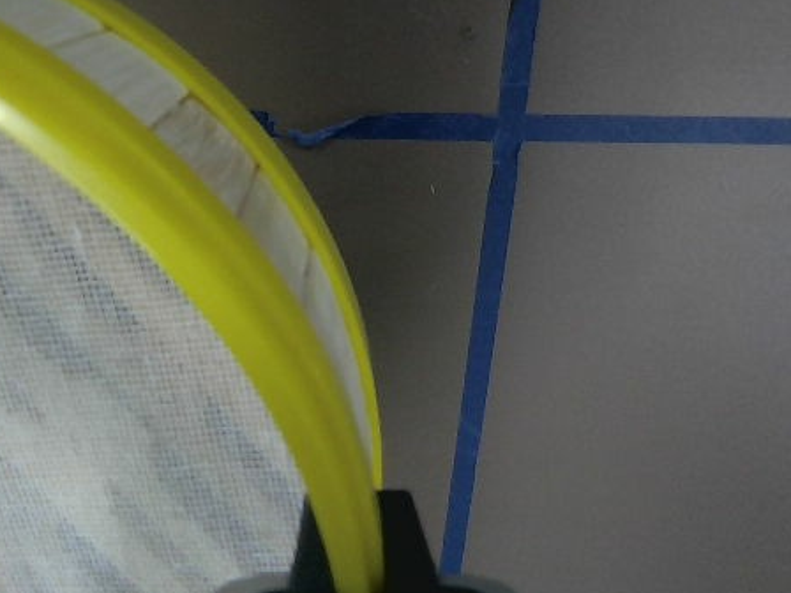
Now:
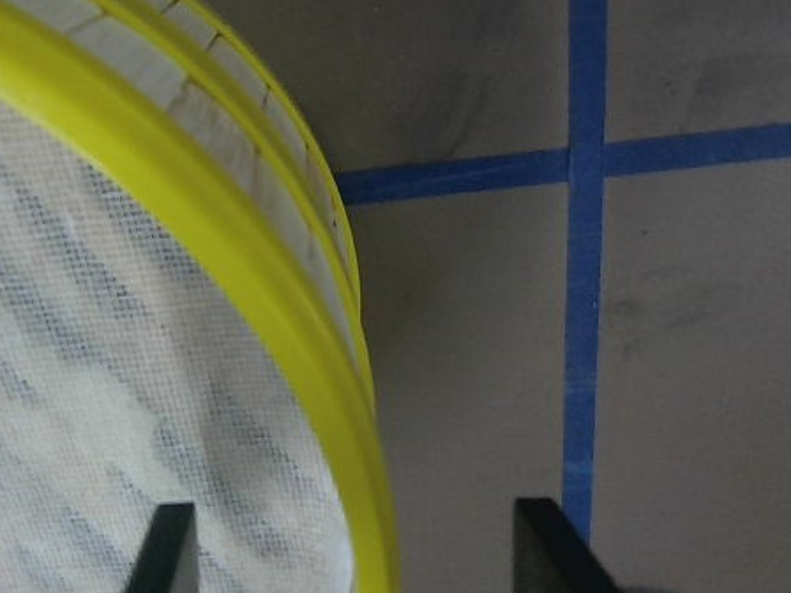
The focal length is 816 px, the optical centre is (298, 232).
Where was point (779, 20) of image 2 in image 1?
out of view
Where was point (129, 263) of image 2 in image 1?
moved
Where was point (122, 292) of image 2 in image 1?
moved
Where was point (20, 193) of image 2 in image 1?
moved
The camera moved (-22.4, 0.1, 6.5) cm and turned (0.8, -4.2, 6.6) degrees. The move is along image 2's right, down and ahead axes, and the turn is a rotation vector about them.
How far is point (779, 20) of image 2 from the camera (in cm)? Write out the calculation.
In image 1: out of view, so can't triangulate
Depth ≈ 21.3 cm
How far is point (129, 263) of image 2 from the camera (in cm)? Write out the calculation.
In image 1: it moved, so can't triangulate
Depth ≈ 14.1 cm
